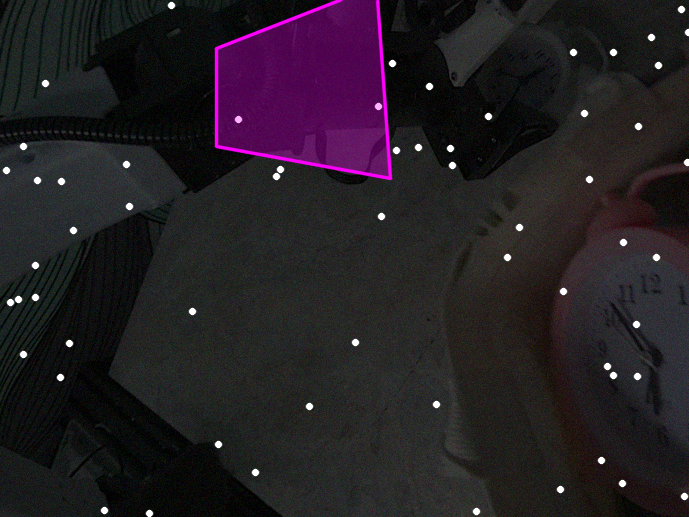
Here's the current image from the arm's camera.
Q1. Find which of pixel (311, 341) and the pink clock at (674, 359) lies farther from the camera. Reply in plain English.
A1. Pixel (311, 341), by depth.

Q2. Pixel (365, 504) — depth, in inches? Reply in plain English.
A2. That's 20.4 inches.

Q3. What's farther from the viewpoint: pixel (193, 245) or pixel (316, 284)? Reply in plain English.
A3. Farther: pixel (193, 245)

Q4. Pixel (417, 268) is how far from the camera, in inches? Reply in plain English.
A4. Close to 20.4 inches.

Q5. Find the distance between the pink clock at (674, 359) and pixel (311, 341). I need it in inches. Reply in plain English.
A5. Approximately 17.1 inches.

